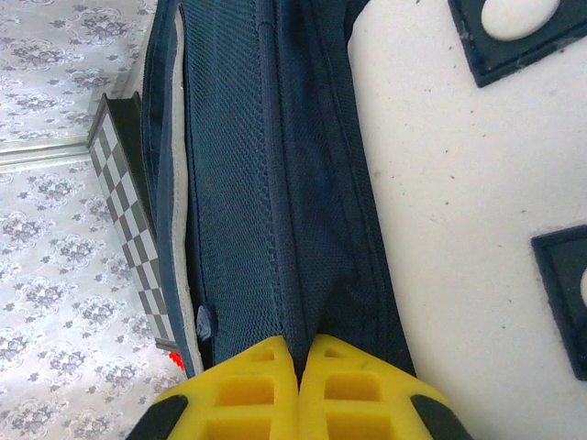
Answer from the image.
Does the spot at <129, 160> appear deeper in the image than the spot at <87, 19>? Yes or no?
=> Yes.
What is the depth value of the spot at <436, 402>?
=> 6.1 cm.
distance camera the spot at <490, 277>
=> 7.9 cm.
The spot at <337, 363> is how far from the camera?
=> 7.5 cm.
